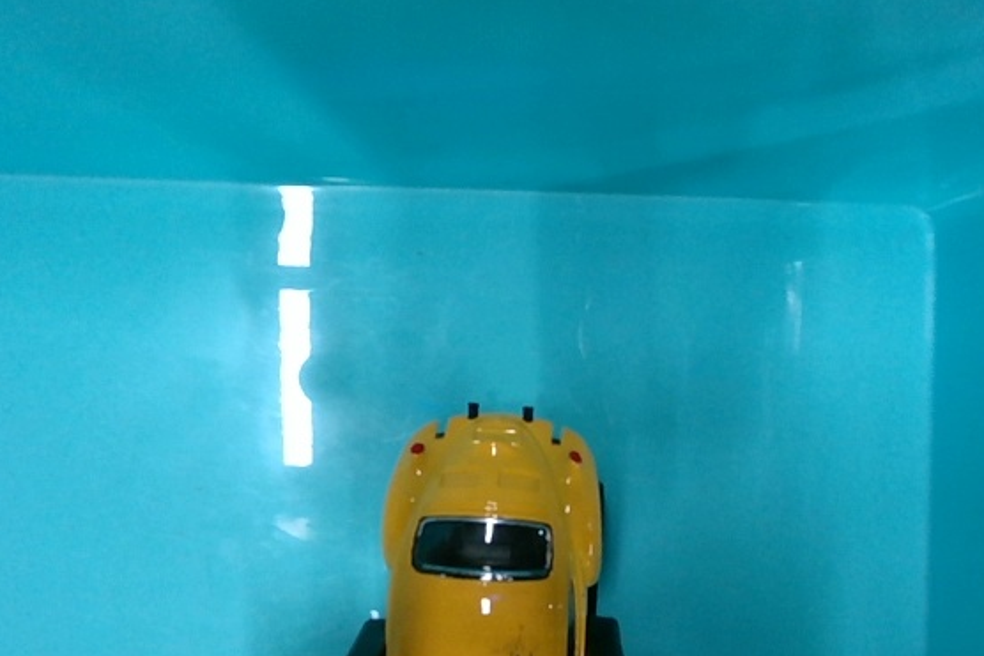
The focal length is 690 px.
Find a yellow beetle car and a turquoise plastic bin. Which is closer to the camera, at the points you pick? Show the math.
Yellow beetle car: pixel (492, 511), depth ≈ 13.0 cm
Turquoise plastic bin: pixel (756, 221), depth ≈ 18.3 cm
Depths: 13.0 < 18.3
Answer: yellow beetle car
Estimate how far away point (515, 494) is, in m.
0.13
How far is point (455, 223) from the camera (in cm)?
17.5
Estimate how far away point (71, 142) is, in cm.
14.5
